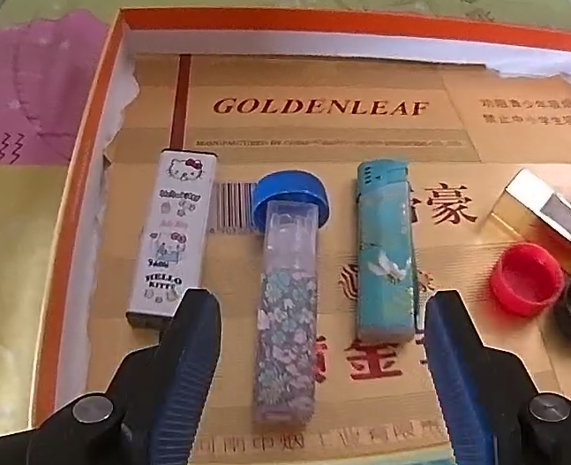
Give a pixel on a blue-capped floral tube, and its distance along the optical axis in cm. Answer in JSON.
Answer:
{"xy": [288, 308], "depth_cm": 18.3}

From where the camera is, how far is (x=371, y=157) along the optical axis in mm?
256

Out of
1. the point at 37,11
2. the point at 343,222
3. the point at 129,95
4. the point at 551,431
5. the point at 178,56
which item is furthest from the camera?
the point at 37,11

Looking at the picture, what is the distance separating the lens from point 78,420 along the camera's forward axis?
78 mm

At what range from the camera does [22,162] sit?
0.787ft

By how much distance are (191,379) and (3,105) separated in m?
0.23

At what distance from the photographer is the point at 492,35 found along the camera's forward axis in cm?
29.6

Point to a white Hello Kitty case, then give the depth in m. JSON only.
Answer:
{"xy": [173, 237], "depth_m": 0.206}

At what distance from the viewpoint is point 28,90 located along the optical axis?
0.886 feet

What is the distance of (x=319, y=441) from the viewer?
17.8 cm

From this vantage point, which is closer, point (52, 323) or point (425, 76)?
point (52, 323)

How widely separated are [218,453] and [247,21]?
0.22 meters

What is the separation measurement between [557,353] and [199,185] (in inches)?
6.45

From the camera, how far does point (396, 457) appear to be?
6.60 inches

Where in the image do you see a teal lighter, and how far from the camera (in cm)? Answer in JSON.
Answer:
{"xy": [386, 254], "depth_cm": 20.9}

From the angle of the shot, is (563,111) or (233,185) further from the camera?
(563,111)

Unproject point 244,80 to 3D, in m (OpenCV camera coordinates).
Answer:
(-0.023, -0.081, 0.287)

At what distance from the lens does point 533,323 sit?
210mm

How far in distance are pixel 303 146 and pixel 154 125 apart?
7.4 centimetres

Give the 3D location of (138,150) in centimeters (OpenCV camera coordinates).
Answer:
(-6.9, -3.7, 24.7)
